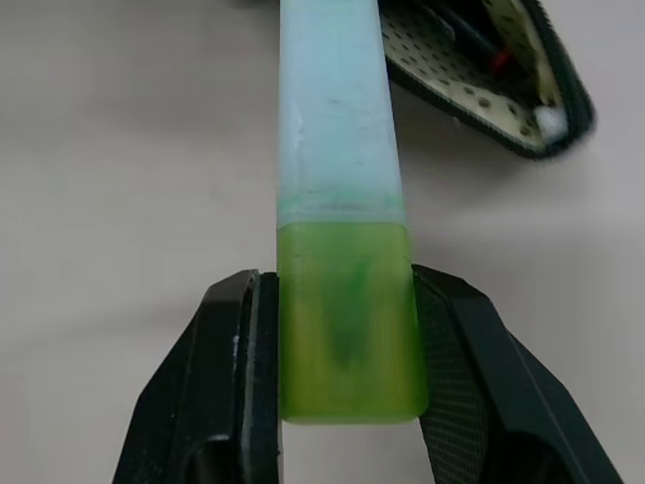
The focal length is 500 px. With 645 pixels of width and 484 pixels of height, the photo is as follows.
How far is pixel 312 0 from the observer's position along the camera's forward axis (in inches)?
4.77

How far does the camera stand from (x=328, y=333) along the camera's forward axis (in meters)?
0.083

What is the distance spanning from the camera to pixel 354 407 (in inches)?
3.15

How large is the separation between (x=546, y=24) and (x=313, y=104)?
0.400 feet

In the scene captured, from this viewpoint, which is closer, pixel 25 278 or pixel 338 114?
pixel 338 114

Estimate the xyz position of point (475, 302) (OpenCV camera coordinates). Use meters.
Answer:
(0.023, 0.009, 0.077)

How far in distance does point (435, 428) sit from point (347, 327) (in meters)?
0.020

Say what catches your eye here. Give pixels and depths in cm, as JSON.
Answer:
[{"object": "highlighter", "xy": [341, 181], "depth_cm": 9.7}]

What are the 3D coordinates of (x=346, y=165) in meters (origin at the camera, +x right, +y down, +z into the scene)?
(0.005, -0.015, 0.099)

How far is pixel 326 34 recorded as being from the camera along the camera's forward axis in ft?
0.378

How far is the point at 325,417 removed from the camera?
0.080 metres

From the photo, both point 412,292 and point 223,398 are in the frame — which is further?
point 412,292

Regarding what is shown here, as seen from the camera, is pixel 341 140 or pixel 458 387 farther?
pixel 341 140

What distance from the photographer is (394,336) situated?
0.277ft

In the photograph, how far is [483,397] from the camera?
6.3cm

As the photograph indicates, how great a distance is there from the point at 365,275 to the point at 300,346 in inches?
0.66

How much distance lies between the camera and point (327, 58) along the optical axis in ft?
0.367
